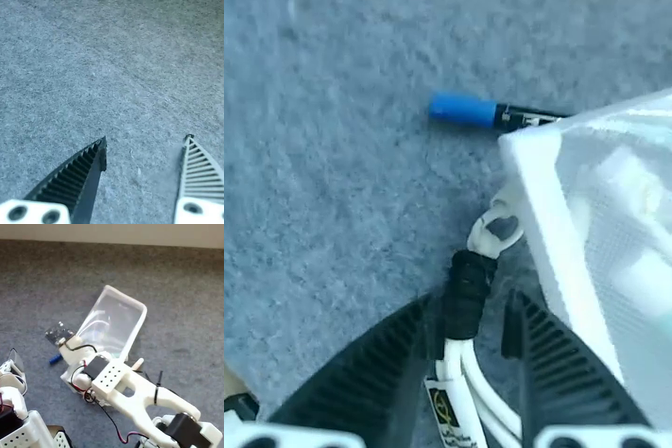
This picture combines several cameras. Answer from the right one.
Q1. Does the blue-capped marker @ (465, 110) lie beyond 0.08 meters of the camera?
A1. Yes

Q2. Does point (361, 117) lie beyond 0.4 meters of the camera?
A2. No

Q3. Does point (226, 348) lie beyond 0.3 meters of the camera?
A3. No

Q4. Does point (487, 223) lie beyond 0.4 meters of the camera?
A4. No

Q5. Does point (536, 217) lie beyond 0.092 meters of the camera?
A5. Yes

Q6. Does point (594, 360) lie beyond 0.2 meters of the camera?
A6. No

